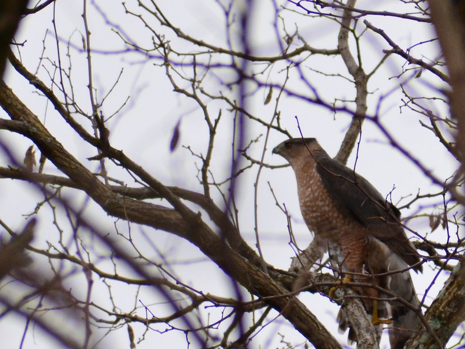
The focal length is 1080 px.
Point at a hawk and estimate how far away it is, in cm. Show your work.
Position in the image: (357, 235)
Edge pixels: (301, 138), (412, 334)
Size in the image = √((412 − 301)² + (334 − 138)²) = 225 px
Real size ≈ 39.0 cm
Depth = focal length × real size ÷ size in the image = 1080 × 39.0 ÷ 225 = 187.2 cm
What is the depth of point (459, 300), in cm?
147.4
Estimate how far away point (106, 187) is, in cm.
151.6
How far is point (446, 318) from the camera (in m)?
1.478
